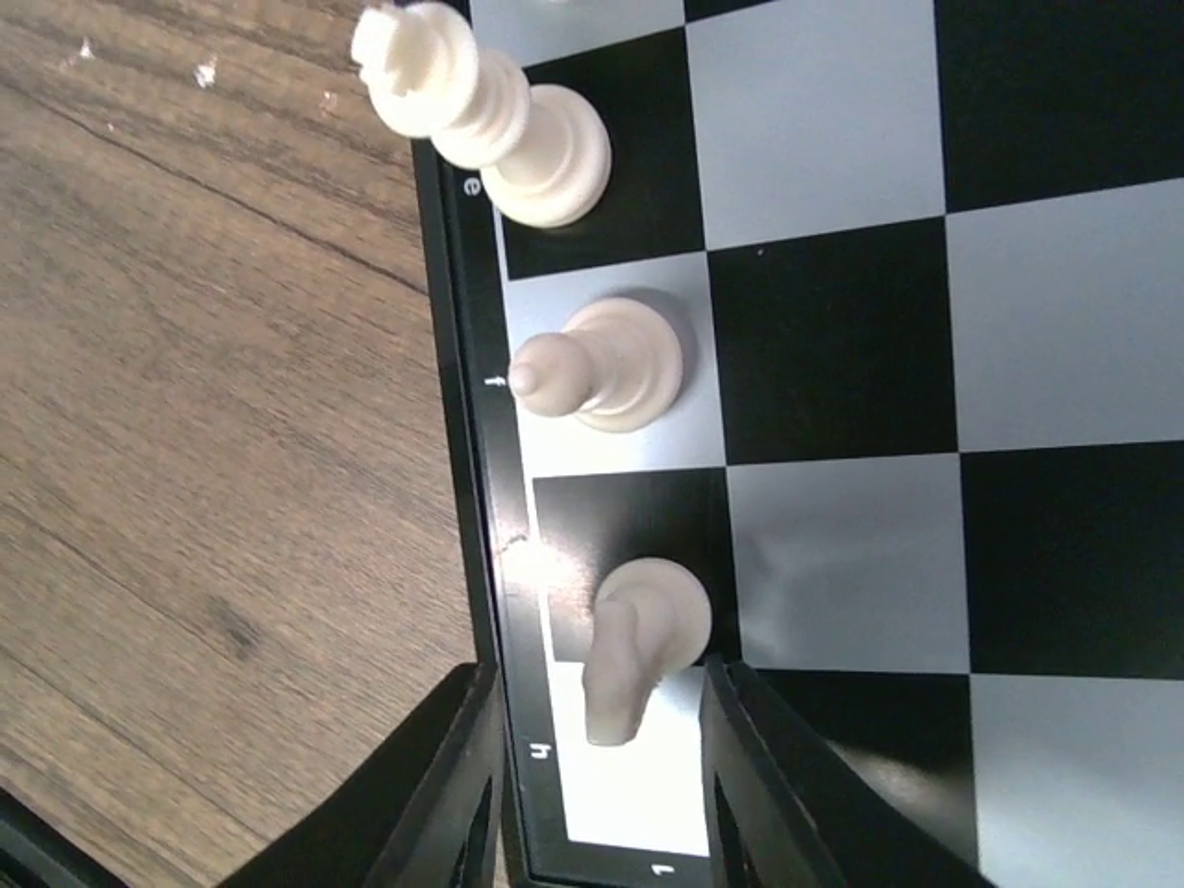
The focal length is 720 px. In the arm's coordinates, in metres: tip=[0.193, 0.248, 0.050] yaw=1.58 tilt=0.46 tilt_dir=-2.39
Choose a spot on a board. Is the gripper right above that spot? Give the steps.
Board: pixel (898, 217)
Spot straight below the gripper: (600, 704)
Gap right in the image ≈ 0.035 m
Gap up in the image ≈ 0.065 m
Image right, in the arm's axes = (cos(yaw), sin(yaw)) = (cos(1.58), sin(1.58)) = (-0.009, 1.000)
Image up, in the arm's axes = (-sin(yaw), cos(yaw)) = (-1.000, -0.009)
Move = gap right × image right + gap up × image up = 0.035 × (-0.009, 1.000) + 0.065 × (-1.000, -0.009) = (-0.065, 0.034) m
Target = tip + move = (0.193, 0.248) + (-0.065, 0.034) = (0.128, 0.282) m
Length of the move = √((-0.065)² + 0.034²) = 0.073 m
Lined up (within 0.02 m)? 0.073 ≥ 0.02, so no
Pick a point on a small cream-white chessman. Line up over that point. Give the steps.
Small cream-white chessman: pixel (528, 137)
Spot straight below the gripper: (600, 704)
Gap right in the image ≈ -0.010 m
Gap up in the image ≈ 0.073 m
Image right, in the arm's axes = (cos(yaw), sin(yaw)) = (cos(1.58), sin(1.58)) = (-0.009, 1.000)
Image up, in the arm's axes = (-sin(yaw), cos(yaw)) = (-1.000, -0.009)
Move = gap right × image right + gap up × image up = -0.010 × (-0.009, 1.000) + 0.073 × (-1.000, -0.009) = (-0.073, -0.011) m
Target = tip + move = (0.193, 0.248) + (-0.073, -0.011) = (0.120, 0.237) m
Length of the move = √((-0.073)² + (-0.011)²) = 0.074 m
Lined up before the move (within 0.02 m)? 0.074 ≥ 0.02, so no
